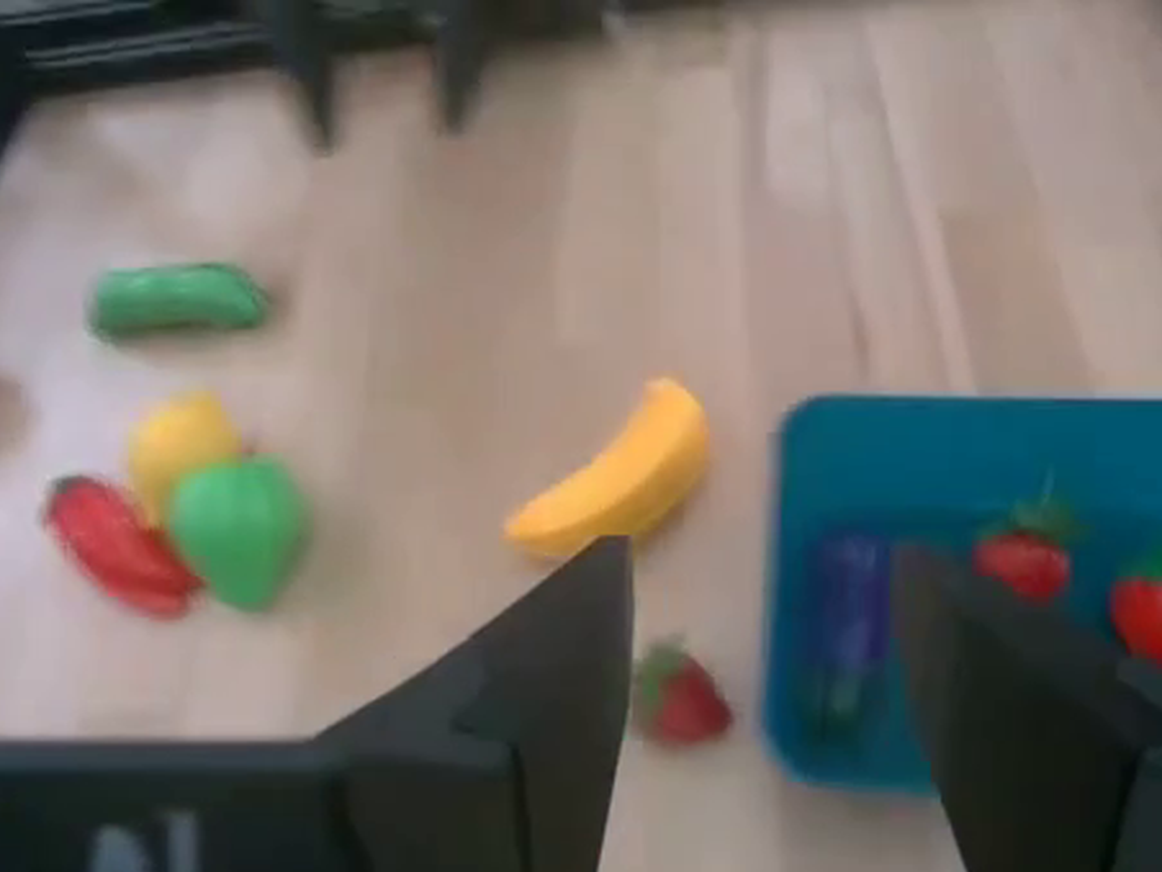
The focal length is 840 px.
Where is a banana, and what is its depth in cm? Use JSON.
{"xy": [623, 490], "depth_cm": 32.3}
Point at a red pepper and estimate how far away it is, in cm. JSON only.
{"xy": [122, 551], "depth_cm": 35.0}
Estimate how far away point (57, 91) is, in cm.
55.2
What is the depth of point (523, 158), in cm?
45.9
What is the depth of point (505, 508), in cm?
35.8
